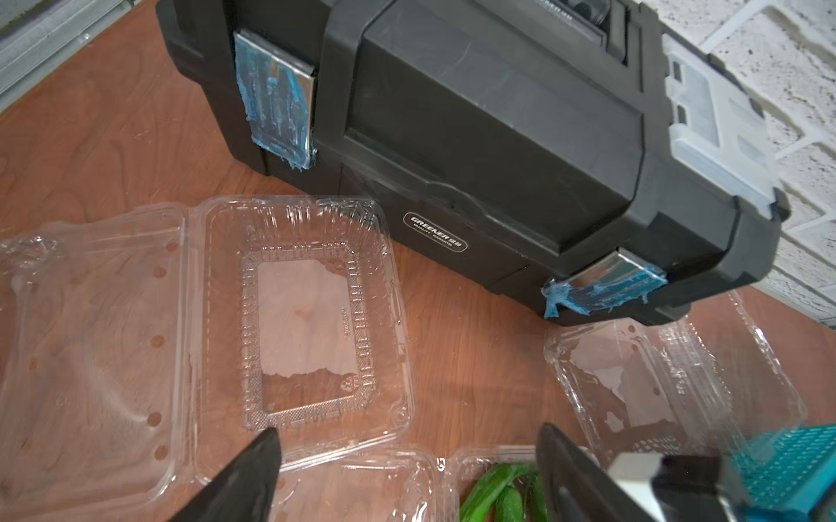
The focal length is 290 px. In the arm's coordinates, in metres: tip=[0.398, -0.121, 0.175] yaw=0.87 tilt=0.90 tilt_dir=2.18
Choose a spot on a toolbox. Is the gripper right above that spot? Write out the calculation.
Toolbox: pixel (497, 135)
Where the gripper would land: (352, 408)
Gap right in the image ≈ 0.046 m
Gap up in the image ≈ 0.128 m
Image right, in the arm's axes = (cos(yaw), sin(yaw)) = (cos(0.87), sin(0.87)) = (0.645, 0.764)
Image up, in the arm's axes = (-sin(yaw), cos(yaw)) = (-0.764, 0.645)
Move = gap right × image right + gap up × image up = 0.046 × (0.645, 0.764) + 0.128 × (-0.764, 0.645) = (-0.068, 0.118) m
Target = tip + move = (0.398, -0.121) + (-0.068, 0.118) = (0.330, -0.003) m
Length of the move = √((-0.068)² + 0.118²) = 0.136 m
Lined up (within 0.02 m)? 0.136 ≥ 0.02, so no
